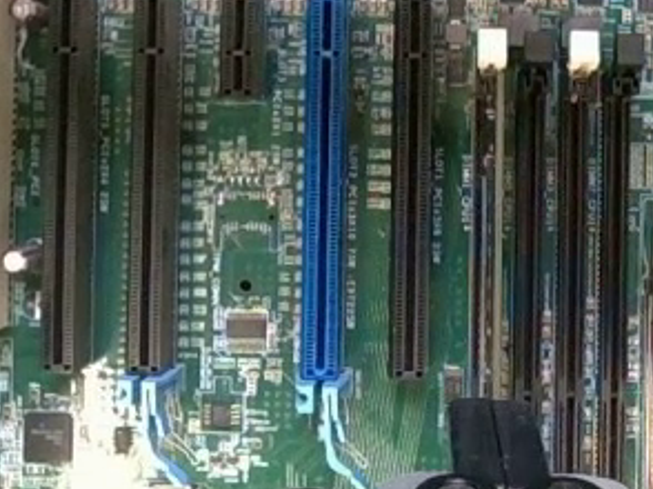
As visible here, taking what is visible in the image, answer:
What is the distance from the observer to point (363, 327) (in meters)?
0.214

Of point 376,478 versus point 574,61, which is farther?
point 376,478

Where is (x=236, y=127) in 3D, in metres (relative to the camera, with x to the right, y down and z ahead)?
(-0.021, -0.029, 0.214)

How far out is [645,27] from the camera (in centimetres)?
20.1

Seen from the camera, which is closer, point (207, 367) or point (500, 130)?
point (500, 130)

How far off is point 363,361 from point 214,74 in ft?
0.257

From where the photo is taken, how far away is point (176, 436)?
8.73 inches

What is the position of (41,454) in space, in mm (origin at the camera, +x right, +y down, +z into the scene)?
(-68, 50, 224)

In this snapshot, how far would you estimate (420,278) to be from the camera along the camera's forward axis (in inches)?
8.17

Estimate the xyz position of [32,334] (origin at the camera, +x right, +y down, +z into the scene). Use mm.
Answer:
(-71, 21, 224)

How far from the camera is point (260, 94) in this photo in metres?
0.210

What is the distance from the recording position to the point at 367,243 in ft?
0.698

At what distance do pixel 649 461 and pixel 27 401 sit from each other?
151mm

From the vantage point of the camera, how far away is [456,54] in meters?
0.207

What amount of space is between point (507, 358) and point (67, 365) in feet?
0.337

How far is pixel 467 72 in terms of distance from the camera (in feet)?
0.678

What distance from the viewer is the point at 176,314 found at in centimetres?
21.9

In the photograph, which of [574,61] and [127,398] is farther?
[127,398]

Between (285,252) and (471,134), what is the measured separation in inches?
2.10

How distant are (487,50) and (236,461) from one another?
115 mm
